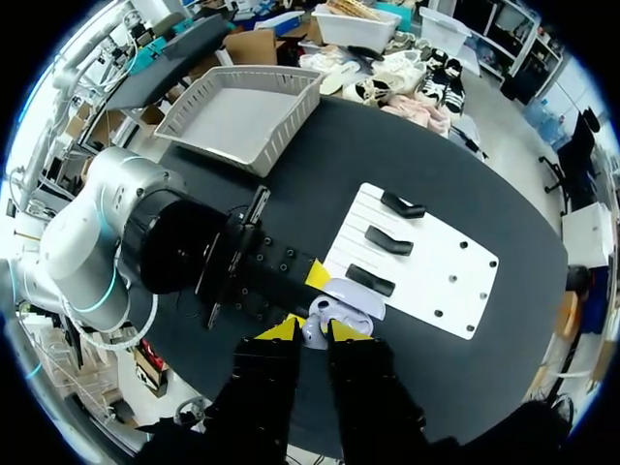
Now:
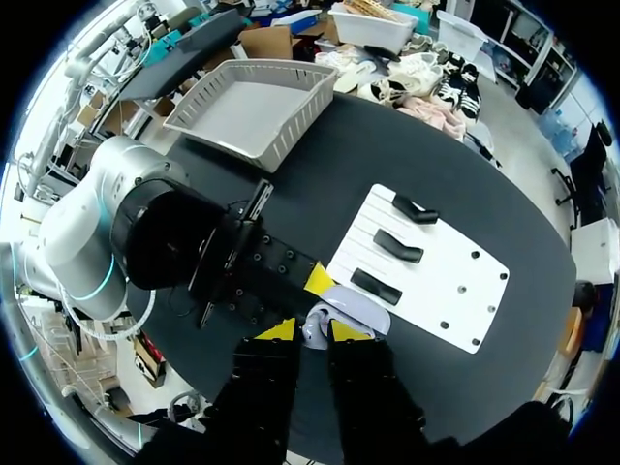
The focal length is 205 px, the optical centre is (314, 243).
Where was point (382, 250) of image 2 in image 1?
[373, 245]
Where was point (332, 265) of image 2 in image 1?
[327, 263]
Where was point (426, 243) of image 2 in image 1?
[415, 237]
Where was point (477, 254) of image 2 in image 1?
[465, 244]
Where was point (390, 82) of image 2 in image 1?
[375, 82]
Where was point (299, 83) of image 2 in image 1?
[286, 88]
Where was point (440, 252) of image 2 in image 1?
[429, 244]
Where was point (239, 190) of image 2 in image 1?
[233, 195]
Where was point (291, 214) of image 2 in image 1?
[284, 216]
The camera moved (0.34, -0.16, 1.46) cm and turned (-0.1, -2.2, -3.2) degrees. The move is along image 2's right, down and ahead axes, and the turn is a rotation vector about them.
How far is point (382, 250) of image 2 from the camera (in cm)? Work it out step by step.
In image 1: (373, 245)
Lens distortion: small
Corrected for the turn = (373, 245) rotated by (0.1, 2.2, 3.2) degrees = (381, 248)
Shift in y = 248 - 250 = -2 px, too small to triangulate
Depth by eye: about 28.0 cm
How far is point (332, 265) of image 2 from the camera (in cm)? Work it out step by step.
In image 1: (327, 263)
Lens distortion: small
Corrected for the turn = (327, 263) rotated by (0.1, 2.2, 3.2) degrees = (334, 264)
Shift in x = 334 - 332 = 2 px, too small to triangulate
Depth by eye: about 28.8 cm
